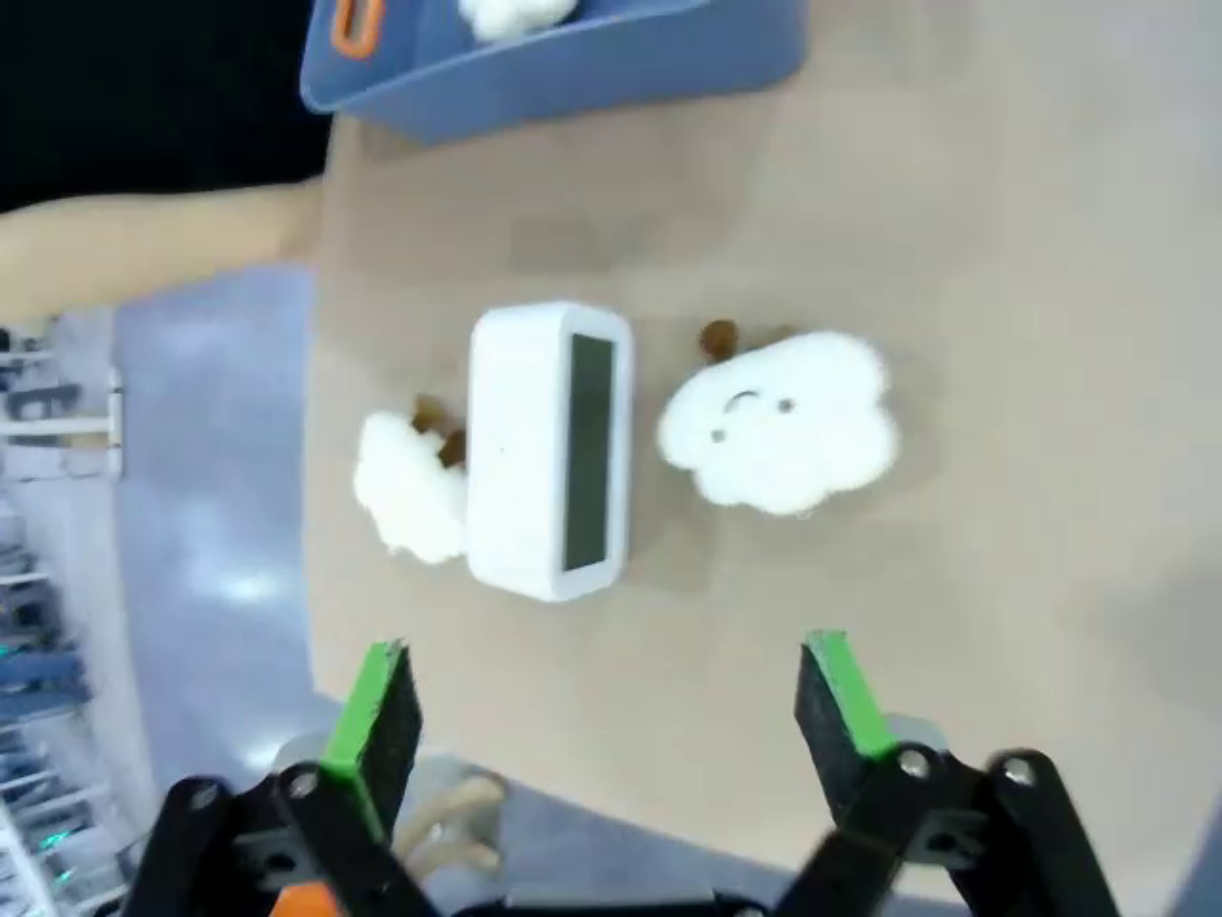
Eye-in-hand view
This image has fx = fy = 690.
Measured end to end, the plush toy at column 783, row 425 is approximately 10.0 cm.
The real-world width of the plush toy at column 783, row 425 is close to 7.1 cm.
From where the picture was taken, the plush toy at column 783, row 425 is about 26.6 cm away.
